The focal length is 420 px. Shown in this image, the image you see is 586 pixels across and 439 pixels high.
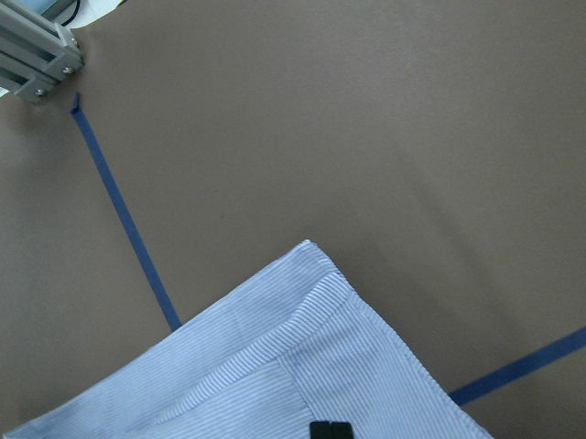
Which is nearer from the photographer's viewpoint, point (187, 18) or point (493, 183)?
point (493, 183)

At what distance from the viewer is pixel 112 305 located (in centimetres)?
34.2

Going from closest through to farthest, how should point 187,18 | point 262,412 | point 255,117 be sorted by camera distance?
point 262,412 → point 255,117 → point 187,18

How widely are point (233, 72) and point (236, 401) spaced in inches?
9.62

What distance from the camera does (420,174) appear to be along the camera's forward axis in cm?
28.6

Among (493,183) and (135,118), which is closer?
(493,183)

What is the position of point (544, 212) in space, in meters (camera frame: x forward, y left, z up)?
(0.263, -0.155, 0.003)

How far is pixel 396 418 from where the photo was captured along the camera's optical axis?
0.261 meters

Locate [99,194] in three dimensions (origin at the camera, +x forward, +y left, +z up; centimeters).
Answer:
(35.7, 16.4, 2.0)

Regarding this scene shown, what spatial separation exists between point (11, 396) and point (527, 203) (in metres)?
0.434

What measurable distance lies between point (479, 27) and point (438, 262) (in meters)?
0.160

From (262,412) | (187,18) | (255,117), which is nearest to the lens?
(262,412)

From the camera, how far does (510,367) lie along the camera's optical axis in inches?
10.16

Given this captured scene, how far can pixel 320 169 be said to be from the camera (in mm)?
306

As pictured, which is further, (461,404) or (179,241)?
(179,241)

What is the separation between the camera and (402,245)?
284 millimetres

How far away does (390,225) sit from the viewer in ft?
0.943

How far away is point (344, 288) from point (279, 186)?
0.089 meters

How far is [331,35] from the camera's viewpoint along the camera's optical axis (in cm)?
31.4

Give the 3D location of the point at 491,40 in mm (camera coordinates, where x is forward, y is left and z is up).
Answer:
(282, -131, 118)

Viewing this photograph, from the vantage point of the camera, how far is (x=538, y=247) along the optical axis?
262 millimetres

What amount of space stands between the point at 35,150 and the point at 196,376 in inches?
9.82

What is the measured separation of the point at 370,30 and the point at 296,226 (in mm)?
151
